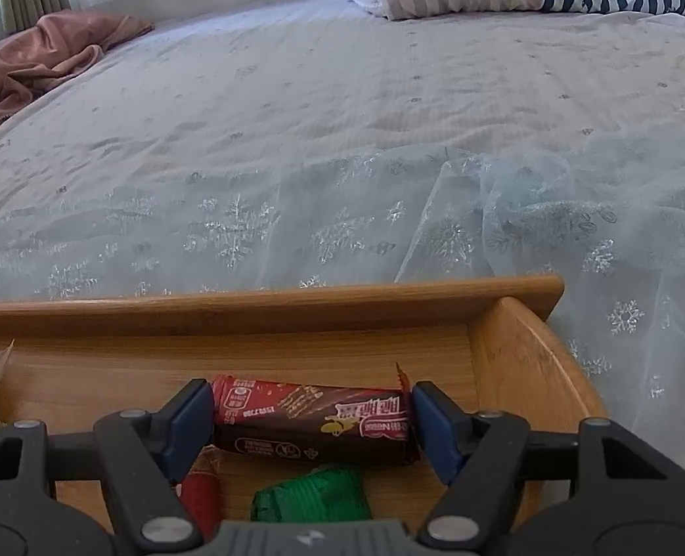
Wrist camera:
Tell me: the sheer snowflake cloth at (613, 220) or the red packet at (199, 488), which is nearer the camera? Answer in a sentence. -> Weighing the sheer snowflake cloth at (613, 220) against the red packet at (199, 488) for camera distance, the nearer is the red packet.
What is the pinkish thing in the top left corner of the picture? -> A crumpled pinkish cloth
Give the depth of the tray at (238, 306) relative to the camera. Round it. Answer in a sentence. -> Seen from the camera, the tray at (238, 306) lies at a depth of 21cm.
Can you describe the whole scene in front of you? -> A wooden tray sits in front of a bed with pale bedding and a sheer cloth decorated with silvery snowflakes. My two gripper jaws are on either side of a red and brown wrapped snack, with a green wrapped item and a red item nearby in the tray. A pinkish cloth and some striped fabric lie toward the back.
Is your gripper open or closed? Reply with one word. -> Open
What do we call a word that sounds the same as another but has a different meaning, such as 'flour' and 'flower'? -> Such a word is called a homophone.
